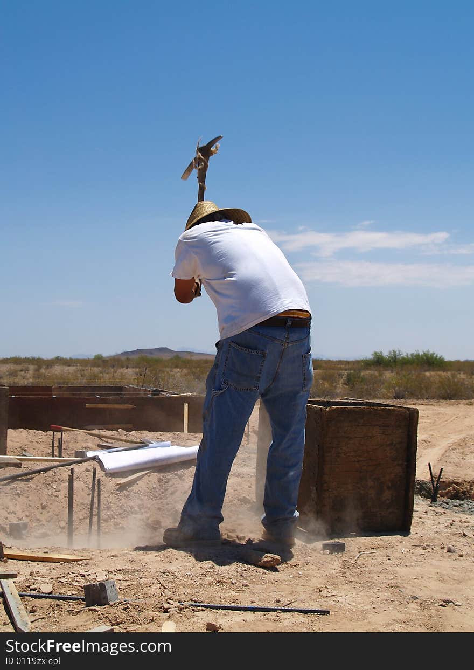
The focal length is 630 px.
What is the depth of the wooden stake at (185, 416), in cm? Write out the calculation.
Edges: (186, 402), (185, 433)
True size ≈ 41.2 cm
Size in the image = √((186 − 185)² + (433 − 402)²) = 31 px
Depth = focal length × true size ÷ size in the image = 630 × 41.2 ÷ 31 = 837.3 cm
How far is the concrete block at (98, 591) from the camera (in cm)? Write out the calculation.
Edges: (83, 593), (118, 593)
True size ≈ 13.7 cm
Size in the image = 118 − 83 = 35 px
Depth = focal length × true size ÷ size in the image = 630 × 13.7 ÷ 35 = 246.6 cm
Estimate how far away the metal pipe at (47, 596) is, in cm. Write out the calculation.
Edges: (18, 595), (84, 598)
True size ≈ 27.1 cm
Size in the image = √((84 − 18)² + (598 − 595)²) = 66 px
Depth = focal length × true size ÷ size in the image = 630 × 27.1 ÷ 66 = 258.7 cm
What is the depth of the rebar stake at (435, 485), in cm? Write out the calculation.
Edges: (430, 462), (433, 504)
True size ≈ 37.5 cm
Size in the image = √((433 − 430)² + (504 − 462)²) = 42 px
Depth = focal length × true size ÷ size in the image = 630 × 37.5 ÷ 42 = 562.5 cm
